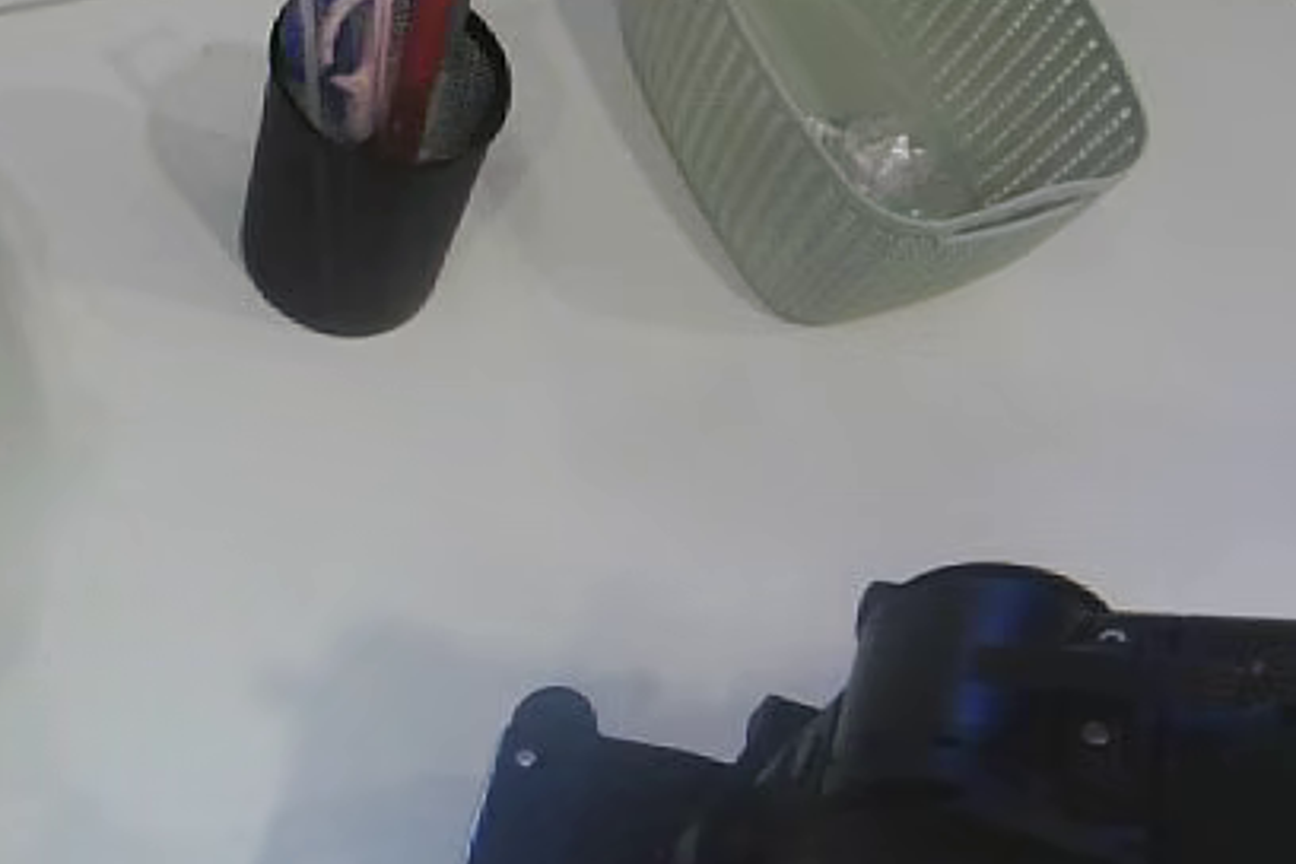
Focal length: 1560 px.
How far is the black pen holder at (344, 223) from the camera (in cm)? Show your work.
True size ~ 7.7 cm
Edge pixels: (256, 151), (473, 185)
Size in pixels = sqrt((473 - 256)**2 + (185 - 151)**2) = 220 px
Distance = focal length * true size / size in pixels = 1560 * 7.7 / 220 = 54.6 cm
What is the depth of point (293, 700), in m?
0.55
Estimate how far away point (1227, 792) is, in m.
0.29
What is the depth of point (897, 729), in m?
0.32
